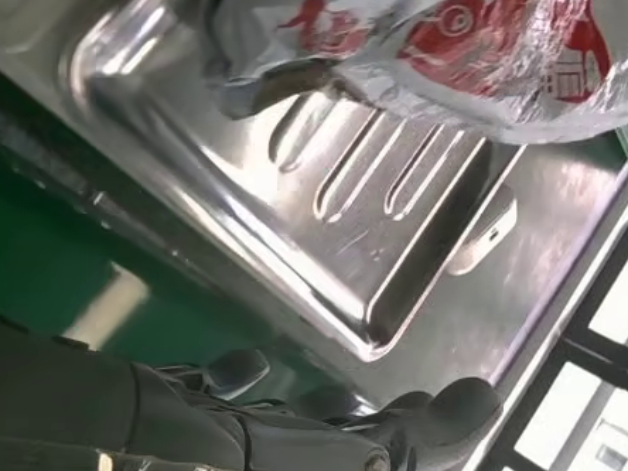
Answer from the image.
depth of the surface at (354, 156)
I need it in mm. No need to be exact. Leave out the unit. 283
depth of the surface at (301, 236)
I need it in mm. No need to be exact. Leave out the unit. 275
depth of the surface at (608, 442)
I need it in mm. No need to be exact. Leave out the unit. 2775
depth of the surface at (227, 125)
I need it in mm. No need to be exact. Leave out the unit. 230
